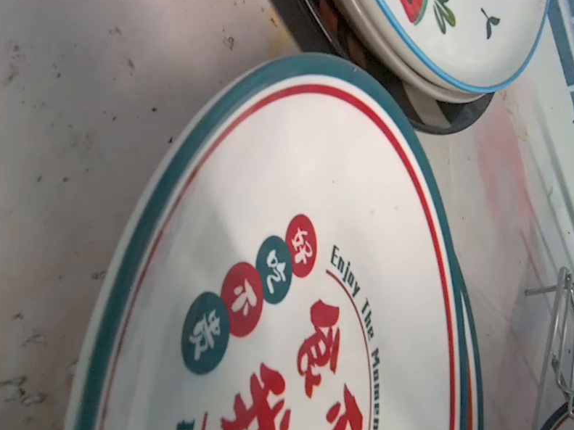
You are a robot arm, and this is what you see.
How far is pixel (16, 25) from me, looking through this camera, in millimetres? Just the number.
116

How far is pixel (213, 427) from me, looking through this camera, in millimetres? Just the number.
128

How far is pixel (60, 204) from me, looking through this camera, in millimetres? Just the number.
119

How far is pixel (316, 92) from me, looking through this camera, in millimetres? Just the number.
150

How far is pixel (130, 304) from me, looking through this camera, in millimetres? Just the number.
88

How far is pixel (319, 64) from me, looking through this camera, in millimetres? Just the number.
148

